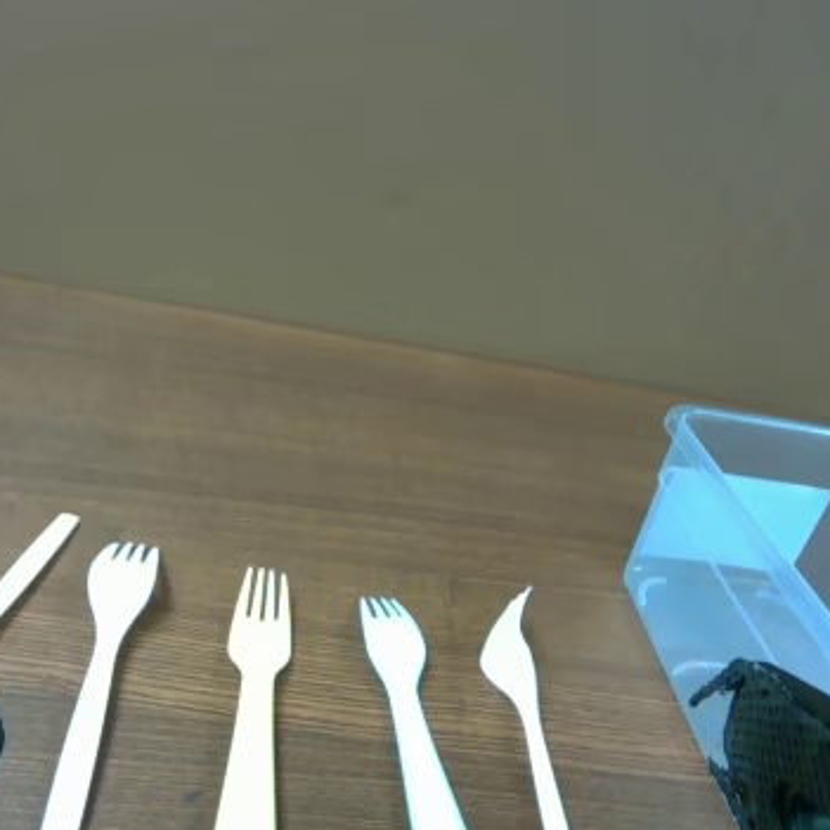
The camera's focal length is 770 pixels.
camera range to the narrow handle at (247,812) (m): 0.258
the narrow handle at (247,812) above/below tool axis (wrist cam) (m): down by 0.158
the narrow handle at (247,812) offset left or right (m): left by 0.039
